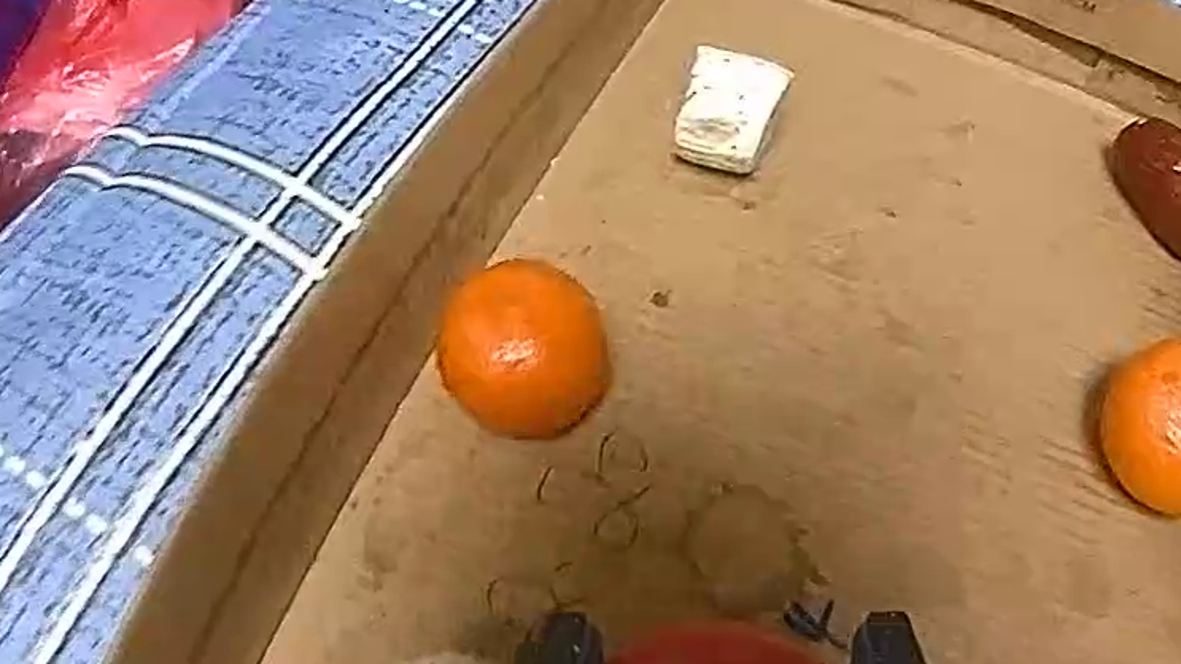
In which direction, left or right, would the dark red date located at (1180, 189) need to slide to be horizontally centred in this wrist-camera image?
left
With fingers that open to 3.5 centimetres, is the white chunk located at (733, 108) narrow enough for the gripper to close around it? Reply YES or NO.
YES
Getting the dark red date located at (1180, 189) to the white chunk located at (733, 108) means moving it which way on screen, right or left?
left
